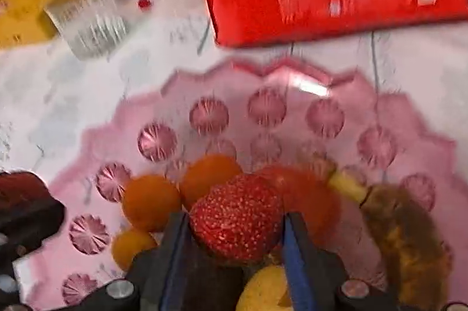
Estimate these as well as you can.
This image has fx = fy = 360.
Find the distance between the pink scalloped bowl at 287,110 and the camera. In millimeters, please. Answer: It's roughly 258mm from the lens.
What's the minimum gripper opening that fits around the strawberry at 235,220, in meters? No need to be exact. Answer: About 0.03m across.
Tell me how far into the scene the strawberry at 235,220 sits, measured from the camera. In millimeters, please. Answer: 110mm from the camera.
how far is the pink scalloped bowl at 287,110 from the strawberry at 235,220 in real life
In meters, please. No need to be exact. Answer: roughly 0.16m
